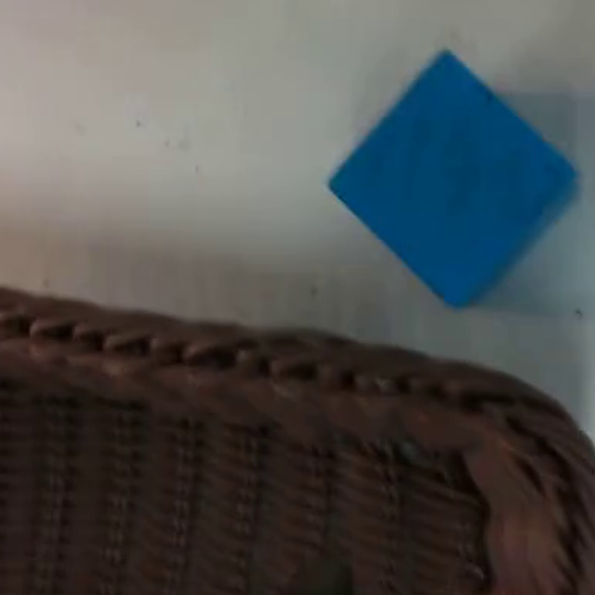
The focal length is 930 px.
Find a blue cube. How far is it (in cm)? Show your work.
Location: (451, 180)
Edges: (384, 118), (524, 247)
Size in pixels = sqrt((524 - 384)**2 + (247 - 118)**2) = 190 px
Physical size ~ 5.2 cm
Depth = focal length * physical size / size in pixels = 930 * 5.2 / 190 = 25.5 cm
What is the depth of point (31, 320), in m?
0.263
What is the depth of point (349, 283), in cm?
30.7
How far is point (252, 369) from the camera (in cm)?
24.7
